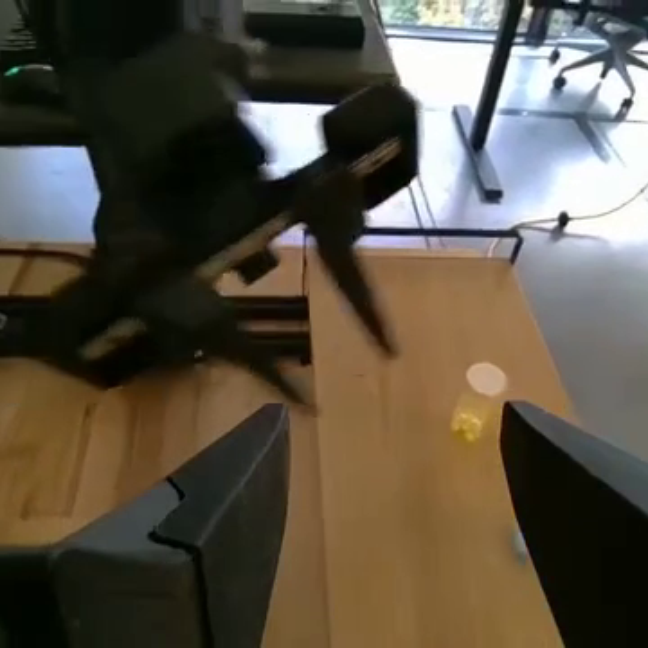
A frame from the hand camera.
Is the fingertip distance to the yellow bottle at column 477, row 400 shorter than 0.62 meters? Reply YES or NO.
YES
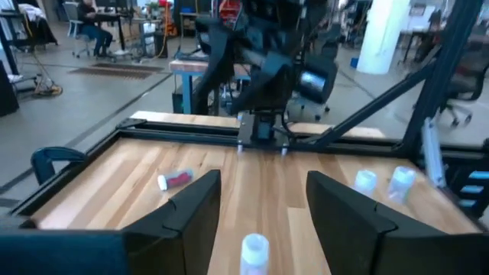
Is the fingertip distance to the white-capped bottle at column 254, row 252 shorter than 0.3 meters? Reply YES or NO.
YES
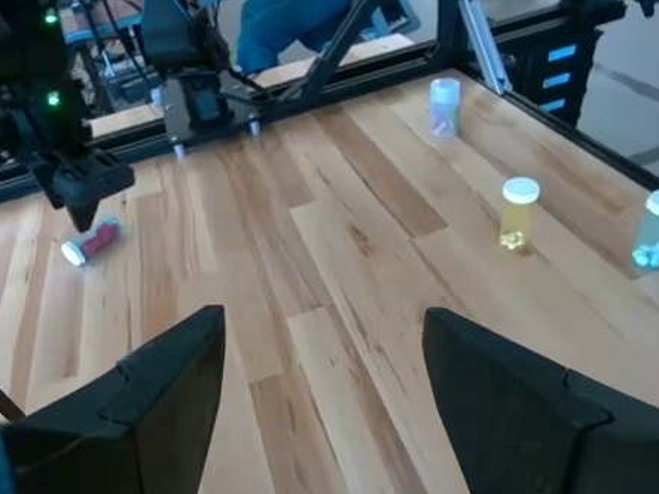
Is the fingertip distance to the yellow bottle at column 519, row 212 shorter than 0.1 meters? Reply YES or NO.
NO
